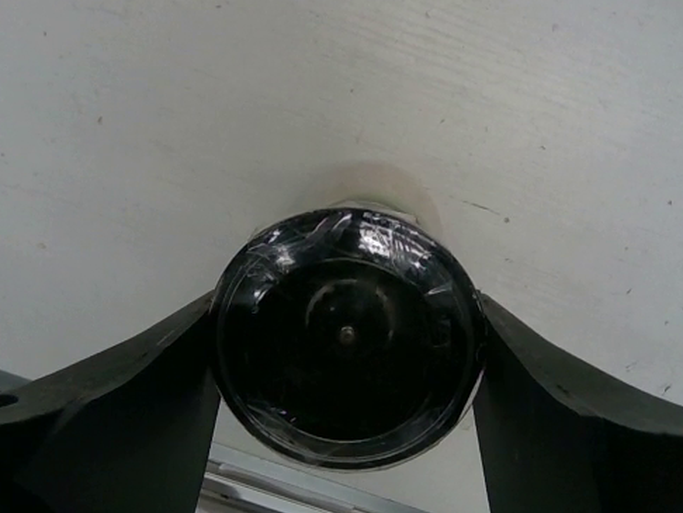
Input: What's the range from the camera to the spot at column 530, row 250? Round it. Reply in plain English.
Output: That's 24 cm.
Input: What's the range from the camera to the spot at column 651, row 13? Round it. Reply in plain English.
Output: That's 22 cm.
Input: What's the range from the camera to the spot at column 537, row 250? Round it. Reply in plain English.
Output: That's 24 cm.
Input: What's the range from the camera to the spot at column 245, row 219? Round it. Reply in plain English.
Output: That's 25 cm.
